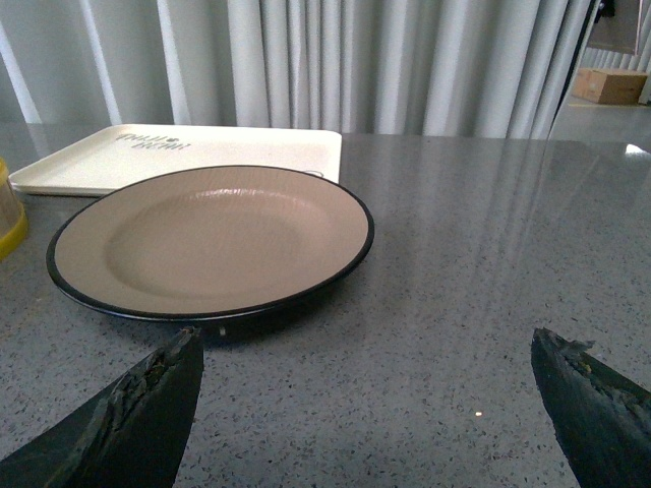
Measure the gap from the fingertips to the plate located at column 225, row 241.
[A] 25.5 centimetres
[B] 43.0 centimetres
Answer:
[A] 25.5 centimetres
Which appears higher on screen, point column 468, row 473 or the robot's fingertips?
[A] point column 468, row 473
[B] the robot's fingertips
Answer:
[B] the robot's fingertips
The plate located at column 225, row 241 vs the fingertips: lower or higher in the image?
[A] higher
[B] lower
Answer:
[A] higher
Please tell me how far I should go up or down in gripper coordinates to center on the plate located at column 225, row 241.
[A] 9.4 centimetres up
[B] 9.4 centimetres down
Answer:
[B] 9.4 centimetres down
